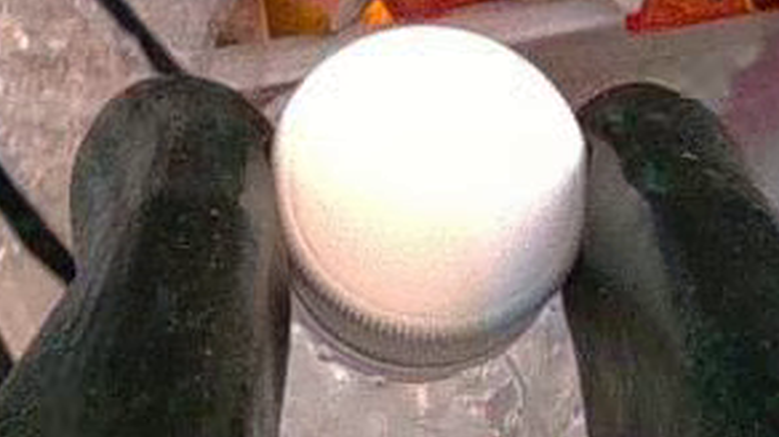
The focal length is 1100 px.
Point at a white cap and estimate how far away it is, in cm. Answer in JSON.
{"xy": [428, 179], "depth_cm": 8.7}
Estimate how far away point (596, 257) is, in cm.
8.7
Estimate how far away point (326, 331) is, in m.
0.09
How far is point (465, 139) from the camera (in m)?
0.09
